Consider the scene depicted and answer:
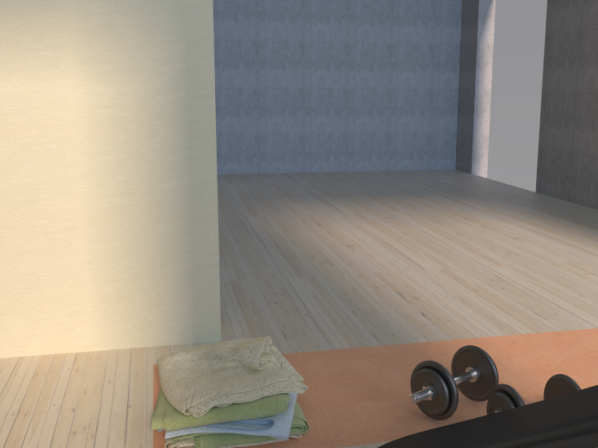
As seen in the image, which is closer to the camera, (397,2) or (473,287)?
(473,287)

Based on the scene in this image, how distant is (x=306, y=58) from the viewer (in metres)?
7.88

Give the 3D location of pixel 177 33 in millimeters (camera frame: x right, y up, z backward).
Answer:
(-423, 663, -2547)

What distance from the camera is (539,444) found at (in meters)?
1.08

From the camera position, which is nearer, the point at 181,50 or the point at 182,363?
the point at 182,363

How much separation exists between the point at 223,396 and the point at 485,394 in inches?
32.1

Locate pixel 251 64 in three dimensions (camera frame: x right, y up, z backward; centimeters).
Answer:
(-51, 171, -779)

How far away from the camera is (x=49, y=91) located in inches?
98.7

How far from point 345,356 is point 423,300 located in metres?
0.80

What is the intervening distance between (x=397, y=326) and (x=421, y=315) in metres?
0.18

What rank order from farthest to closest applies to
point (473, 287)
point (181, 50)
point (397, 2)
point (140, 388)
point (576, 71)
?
point (397, 2) → point (576, 71) → point (473, 287) → point (181, 50) → point (140, 388)

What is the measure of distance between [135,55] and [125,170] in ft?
1.32

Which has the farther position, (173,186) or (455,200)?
(455,200)

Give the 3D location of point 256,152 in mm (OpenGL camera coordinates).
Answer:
(-466, 783, -7971)

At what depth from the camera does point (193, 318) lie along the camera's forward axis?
2750 millimetres

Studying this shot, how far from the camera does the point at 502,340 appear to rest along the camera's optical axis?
2.76 m

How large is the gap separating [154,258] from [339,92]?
18.6 ft

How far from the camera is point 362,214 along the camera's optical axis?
5.48 metres

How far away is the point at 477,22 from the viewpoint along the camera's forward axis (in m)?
7.71

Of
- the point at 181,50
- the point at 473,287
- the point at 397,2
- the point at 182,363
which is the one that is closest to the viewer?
the point at 182,363

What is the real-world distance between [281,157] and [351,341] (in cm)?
541

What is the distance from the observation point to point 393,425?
2.08 metres

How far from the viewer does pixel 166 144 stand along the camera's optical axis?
2.61 m
